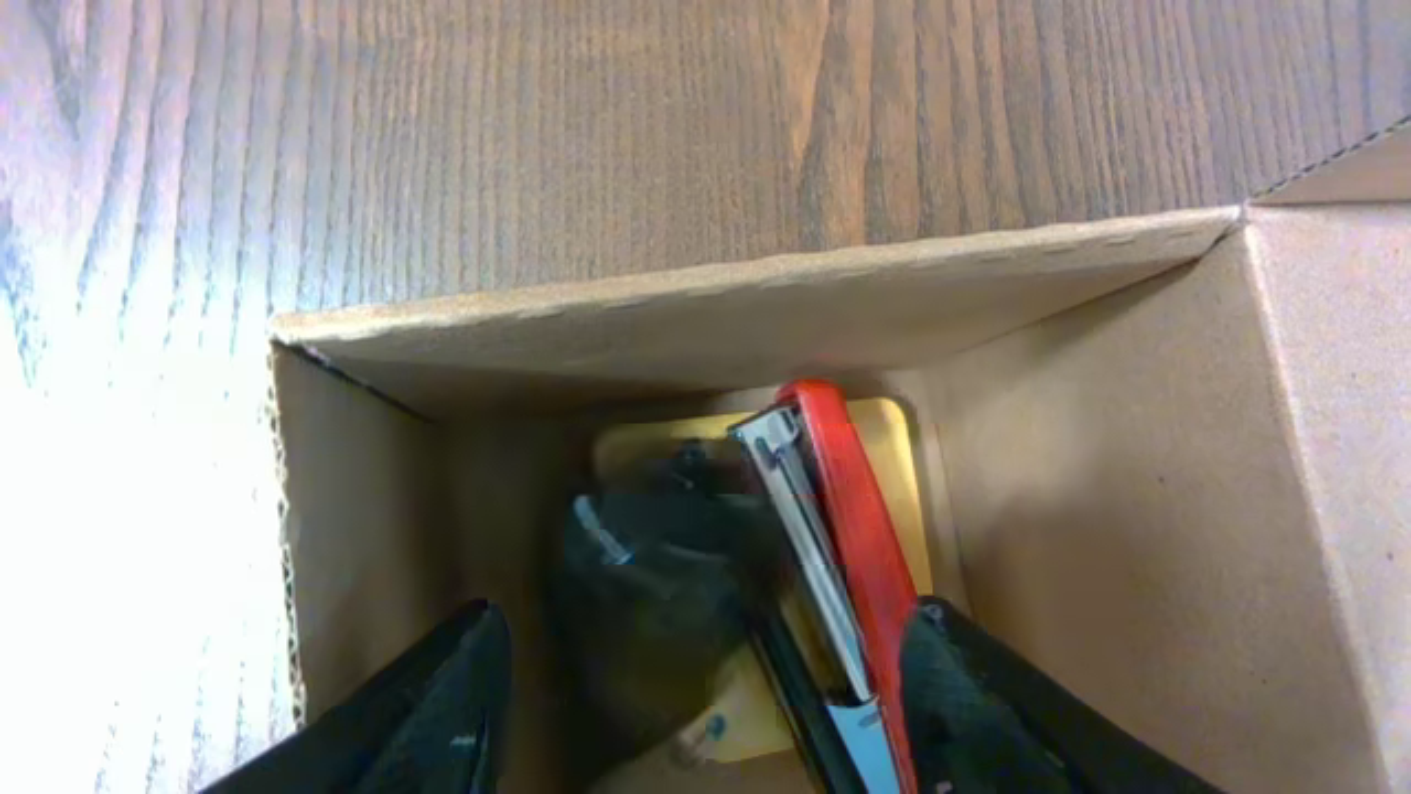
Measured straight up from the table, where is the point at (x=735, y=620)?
approx. 2.8 cm
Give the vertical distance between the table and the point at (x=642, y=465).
approx. 1.9 cm
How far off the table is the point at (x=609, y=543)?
approx. 2.7 cm
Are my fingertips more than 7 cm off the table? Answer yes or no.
yes
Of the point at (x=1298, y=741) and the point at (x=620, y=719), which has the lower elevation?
the point at (x=620, y=719)
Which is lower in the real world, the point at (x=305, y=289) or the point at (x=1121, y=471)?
the point at (x=305, y=289)
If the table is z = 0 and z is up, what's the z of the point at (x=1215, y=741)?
approx. 7.7 cm
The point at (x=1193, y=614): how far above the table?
approx. 7.8 cm
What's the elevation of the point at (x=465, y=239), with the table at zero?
approx. 0.0 cm
